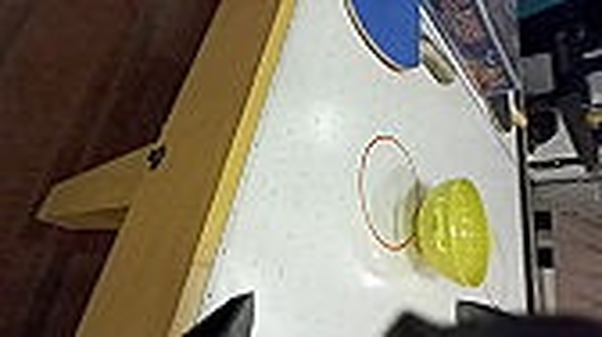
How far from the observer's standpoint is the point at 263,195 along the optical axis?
0.778 ft

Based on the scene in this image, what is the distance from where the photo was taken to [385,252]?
0.337 meters

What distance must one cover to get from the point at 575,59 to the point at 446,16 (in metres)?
1.744

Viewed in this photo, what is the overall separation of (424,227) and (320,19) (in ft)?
0.760

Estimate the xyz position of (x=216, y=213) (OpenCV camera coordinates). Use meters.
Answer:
(-0.049, 0.026, 0.189)

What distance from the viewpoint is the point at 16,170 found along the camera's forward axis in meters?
0.741

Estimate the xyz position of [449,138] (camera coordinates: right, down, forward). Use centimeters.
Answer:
(23.2, -4.8, 50.6)

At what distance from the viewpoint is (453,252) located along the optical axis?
0.317 meters

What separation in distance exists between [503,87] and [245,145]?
58.6 centimetres

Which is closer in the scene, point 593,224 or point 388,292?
point 388,292

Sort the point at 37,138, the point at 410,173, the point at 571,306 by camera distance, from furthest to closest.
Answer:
the point at 571,306
the point at 37,138
the point at 410,173

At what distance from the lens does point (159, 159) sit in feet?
0.950

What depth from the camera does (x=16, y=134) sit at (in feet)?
2.471

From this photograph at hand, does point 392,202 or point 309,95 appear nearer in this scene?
point 309,95

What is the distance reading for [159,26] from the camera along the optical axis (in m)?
1.042

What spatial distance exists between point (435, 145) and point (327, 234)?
0.264 metres

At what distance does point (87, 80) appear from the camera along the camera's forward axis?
878 millimetres

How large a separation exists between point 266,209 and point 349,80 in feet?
0.566

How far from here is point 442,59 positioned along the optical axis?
472mm

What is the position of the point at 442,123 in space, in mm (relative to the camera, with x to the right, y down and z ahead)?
(215, -68, 494)

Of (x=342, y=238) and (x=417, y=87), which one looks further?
(x=417, y=87)

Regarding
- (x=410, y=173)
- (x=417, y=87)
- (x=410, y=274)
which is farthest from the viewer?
(x=417, y=87)

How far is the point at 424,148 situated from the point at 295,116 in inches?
9.32
